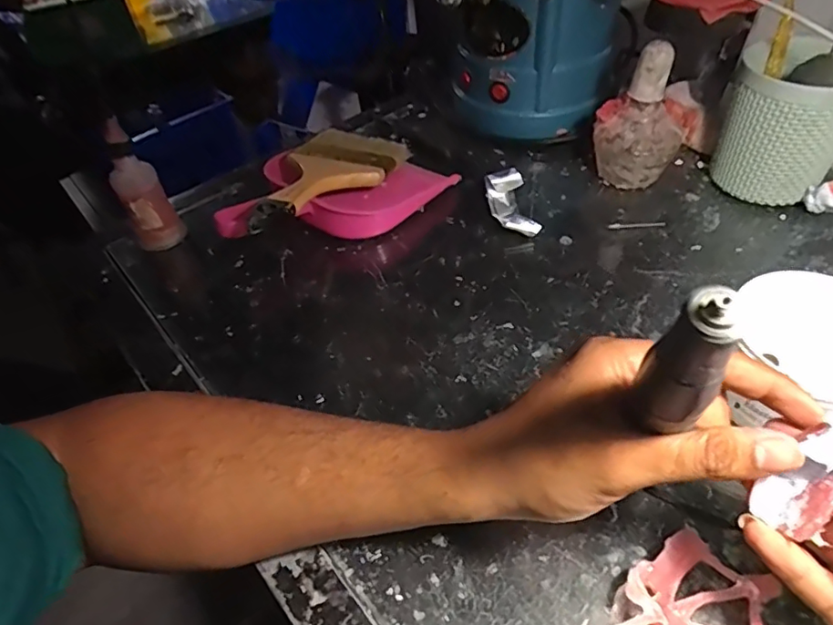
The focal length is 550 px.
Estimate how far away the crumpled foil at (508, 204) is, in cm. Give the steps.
Opposite edges: (501, 170), (528, 237)
True size across the view ≈ 6.3 cm
Size in the image = √((528 - 501)² + (237 - 170)²) = 72 px
Depth = focal length · true size / size in the image = 550 · 6.3 / 72 = 48.1 cm
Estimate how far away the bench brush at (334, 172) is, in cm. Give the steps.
Opposite edges: (248, 219), (410, 156)
True size across the view ≈ 15.5 cm
Size in the image = √((410 - 248)² + (219 - 156)²) = 174 px
Depth = focal length · true size / size in the image = 550 · 15.5 / 174 = 49.0 cm
